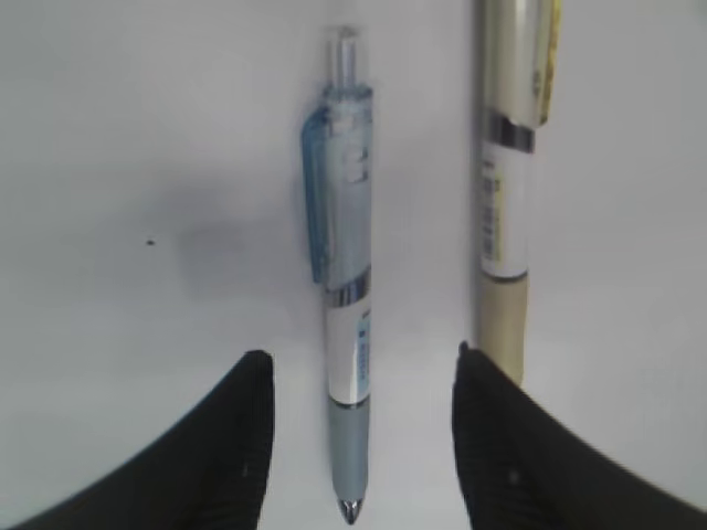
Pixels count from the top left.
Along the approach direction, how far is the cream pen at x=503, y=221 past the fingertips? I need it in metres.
0.019
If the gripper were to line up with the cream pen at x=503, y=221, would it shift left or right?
right
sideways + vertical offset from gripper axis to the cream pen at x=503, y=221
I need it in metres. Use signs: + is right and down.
[0.032, -0.033]
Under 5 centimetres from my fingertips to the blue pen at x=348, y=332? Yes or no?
Yes
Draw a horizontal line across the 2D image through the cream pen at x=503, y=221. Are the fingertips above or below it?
Below
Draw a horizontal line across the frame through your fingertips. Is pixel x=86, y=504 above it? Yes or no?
No
